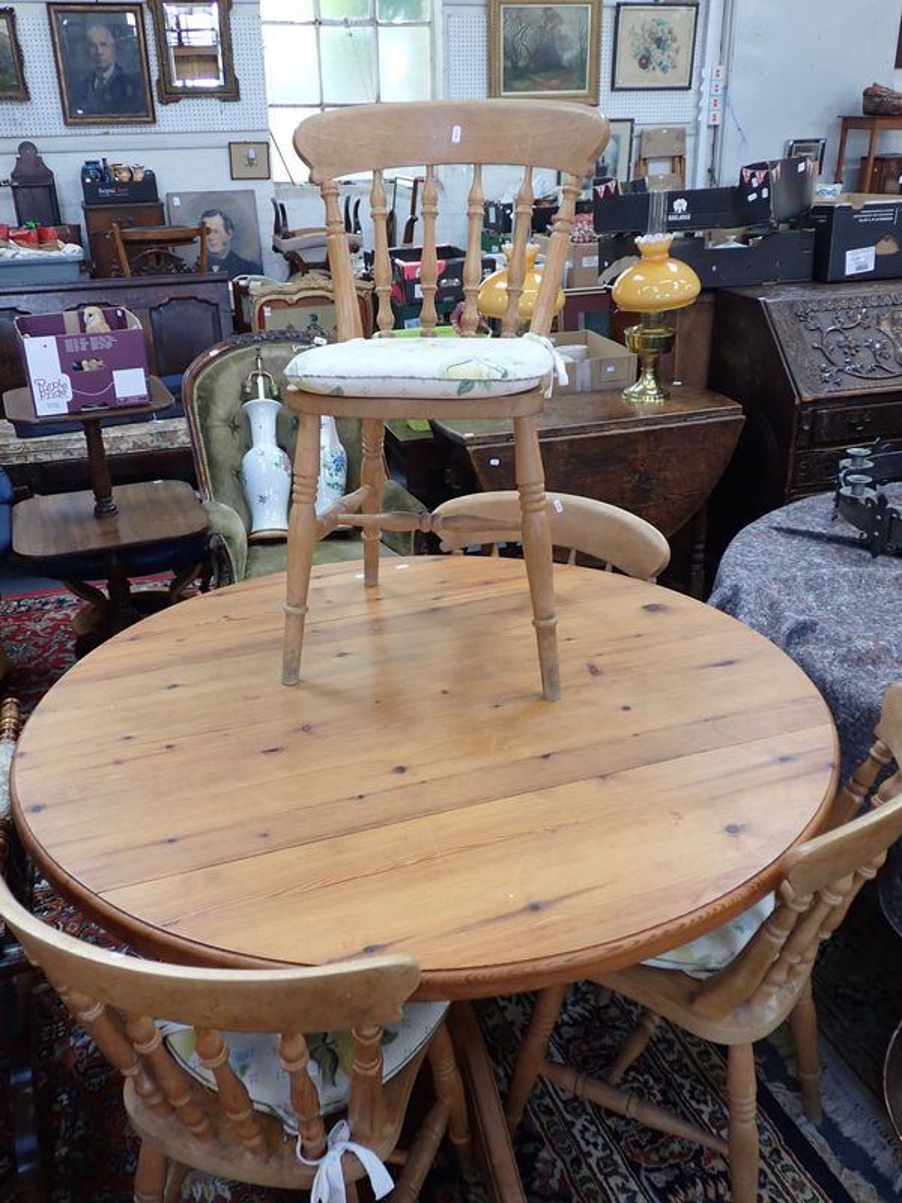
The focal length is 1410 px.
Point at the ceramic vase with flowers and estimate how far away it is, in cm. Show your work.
Pixel: (265, 460)
Edge pixels: (257, 354), (269, 539)
Size in the image = sqrt((269 - 257)^2 + (539 - 354)^2) = 185 px
True size: about 45.2 cm
Distance from the camera = focal length * true size / size in the image = 1410 * 45.2 / 185 = 344.5 cm
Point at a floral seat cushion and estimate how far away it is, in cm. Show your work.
Pixel: (322, 1060)
Edge pixels: (190, 1072), (430, 1036)
Size in the image = sqrt((430 - 190)^2 + (1072 - 1036)^2) = 243 px
True size: about 30.1 cm
Distance from the camera = focal length * true size / size in the image = 1410 * 30.1 / 243 = 174.7 cm
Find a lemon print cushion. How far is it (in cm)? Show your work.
Pixel: (424, 366)
Edge pixels: (286, 372), (553, 363)
Size in the image = sqrt((553 - 286)^2 + (372 - 363)^2) = 267 px
True size: about 37.1 cm
Distance from the camera = focal length * true size / size in the image = 1410 * 37.1 / 267 = 195.9 cm
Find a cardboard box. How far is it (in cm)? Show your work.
Pixel: (716, 203)
Edge pixels: (594, 218), (814, 187)
Size in the image = sqrt((814 - 594)^2 + (218 - 187)^2) = 222 px
True size: about 56.3 cm
Distance from the camera = focal length * true size / size in the image = 1410 * 56.3 / 222 = 357.6 cm
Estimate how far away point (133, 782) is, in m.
1.853
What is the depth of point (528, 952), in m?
1.568
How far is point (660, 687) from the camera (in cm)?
203.2
